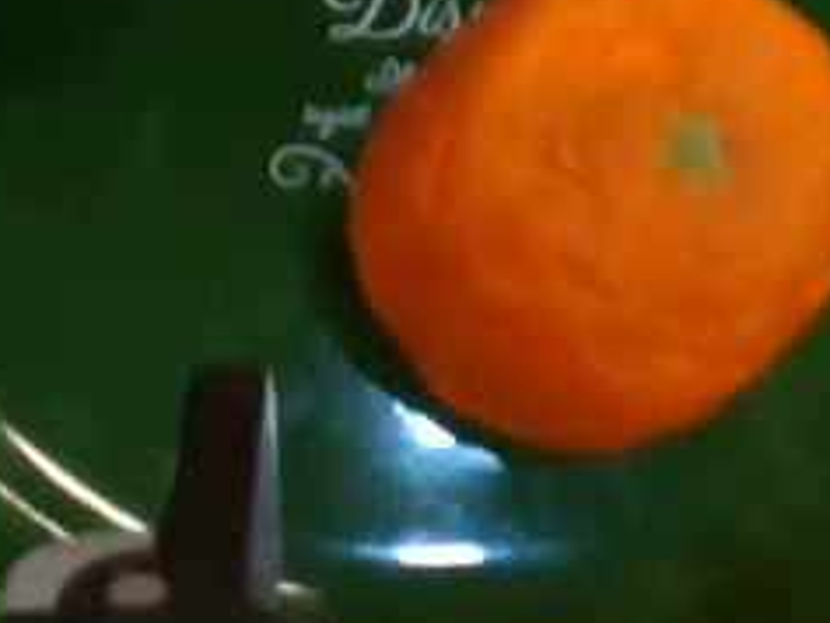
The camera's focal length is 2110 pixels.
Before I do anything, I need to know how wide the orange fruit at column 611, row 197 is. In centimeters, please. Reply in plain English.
The width of the orange fruit at column 611, row 197 is 6.7 centimeters.

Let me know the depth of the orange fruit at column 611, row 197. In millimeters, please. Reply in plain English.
The depth of the orange fruit at column 611, row 197 is 254 millimeters.

